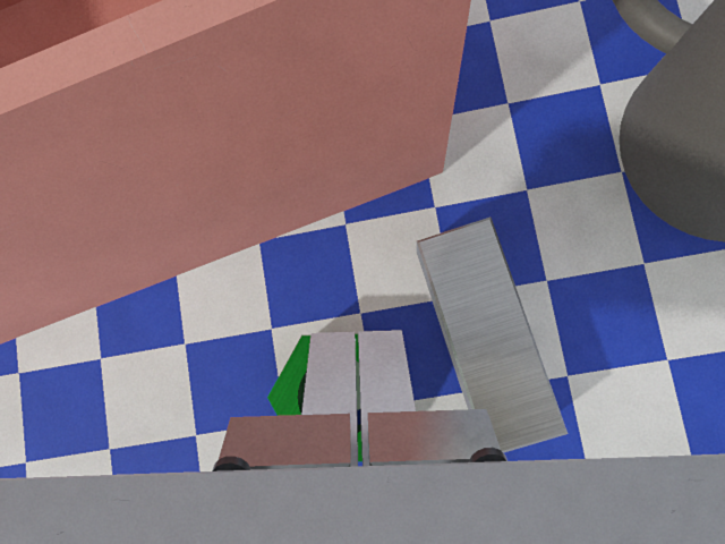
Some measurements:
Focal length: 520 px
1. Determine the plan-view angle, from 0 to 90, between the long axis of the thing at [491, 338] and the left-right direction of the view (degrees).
73
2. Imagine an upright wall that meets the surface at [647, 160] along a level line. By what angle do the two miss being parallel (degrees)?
0
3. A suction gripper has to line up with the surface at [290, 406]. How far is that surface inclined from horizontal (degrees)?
0
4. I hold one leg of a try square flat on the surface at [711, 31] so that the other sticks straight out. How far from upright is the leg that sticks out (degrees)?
90
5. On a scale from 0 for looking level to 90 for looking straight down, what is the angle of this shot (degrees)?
81
